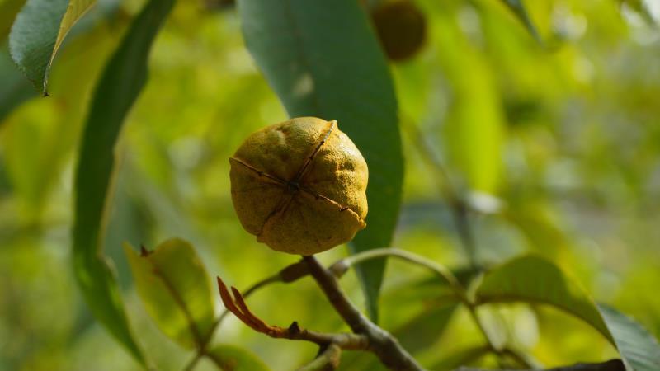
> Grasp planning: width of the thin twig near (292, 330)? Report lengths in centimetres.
Around 0.5 cm.
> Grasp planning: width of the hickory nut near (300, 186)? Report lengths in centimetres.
Around 3.4 cm.
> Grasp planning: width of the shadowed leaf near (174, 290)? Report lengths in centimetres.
Around 2.0 cm.
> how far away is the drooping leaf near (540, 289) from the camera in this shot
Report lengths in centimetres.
Around 31.9 cm.
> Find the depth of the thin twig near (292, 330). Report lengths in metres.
Around 0.256 m.
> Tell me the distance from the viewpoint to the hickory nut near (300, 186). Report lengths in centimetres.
Around 25.5 cm.
